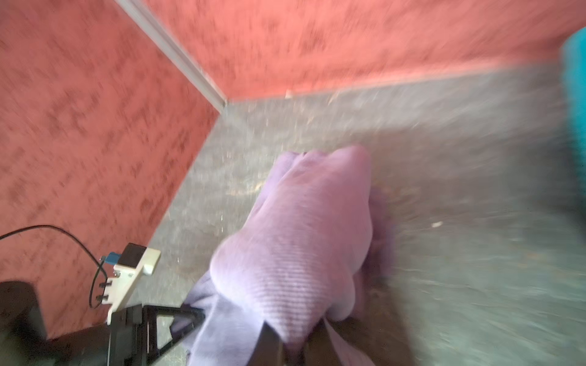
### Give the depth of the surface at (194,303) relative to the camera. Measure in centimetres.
31.4 cm

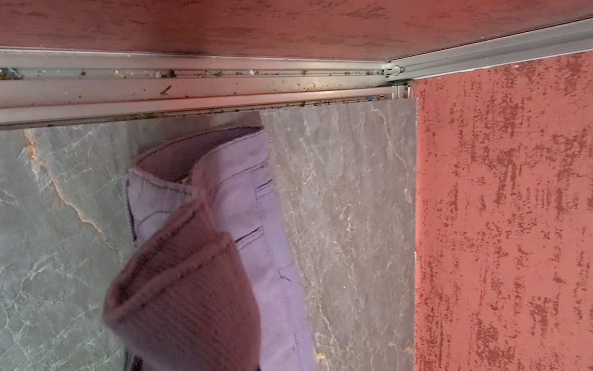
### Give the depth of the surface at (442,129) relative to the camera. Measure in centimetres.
60.2 cm

